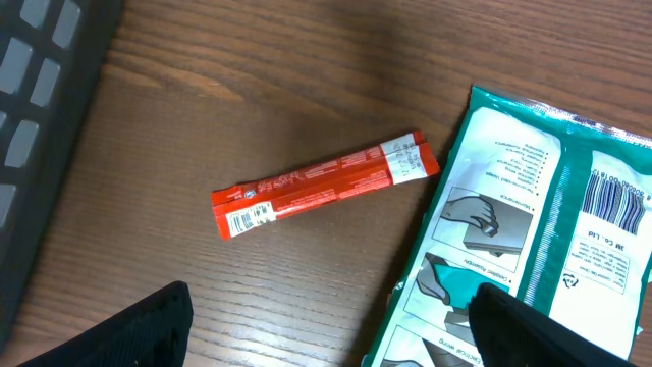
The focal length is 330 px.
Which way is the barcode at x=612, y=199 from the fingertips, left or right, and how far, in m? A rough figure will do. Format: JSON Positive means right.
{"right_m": 0.18}
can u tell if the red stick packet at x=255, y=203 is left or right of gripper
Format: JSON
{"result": "left"}
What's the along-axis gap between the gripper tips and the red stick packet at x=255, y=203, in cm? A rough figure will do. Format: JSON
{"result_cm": 13}
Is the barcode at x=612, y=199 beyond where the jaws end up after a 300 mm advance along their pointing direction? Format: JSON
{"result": false}
